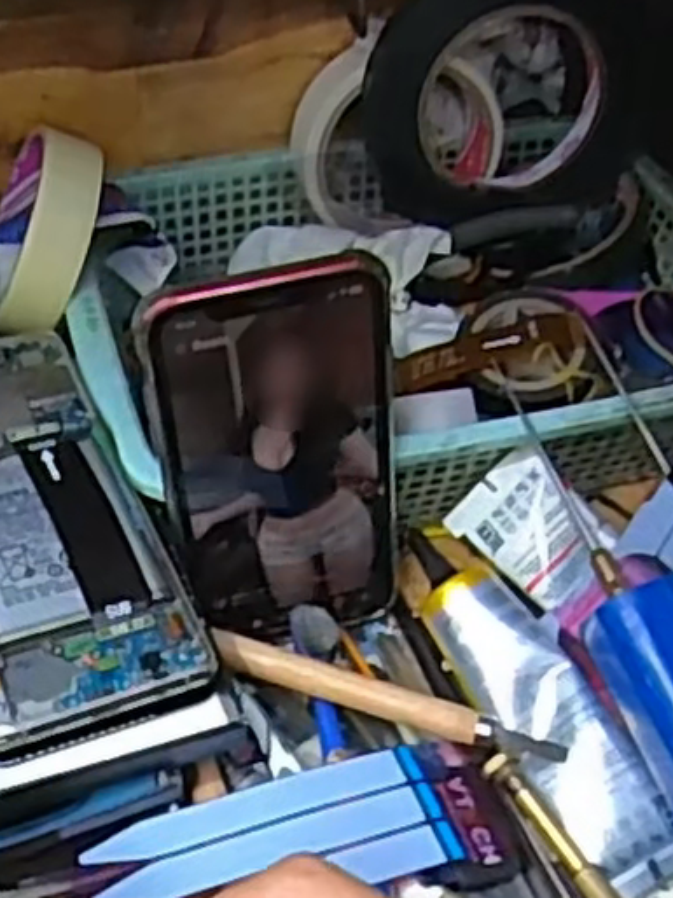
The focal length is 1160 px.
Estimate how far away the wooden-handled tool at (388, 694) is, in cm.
38.3
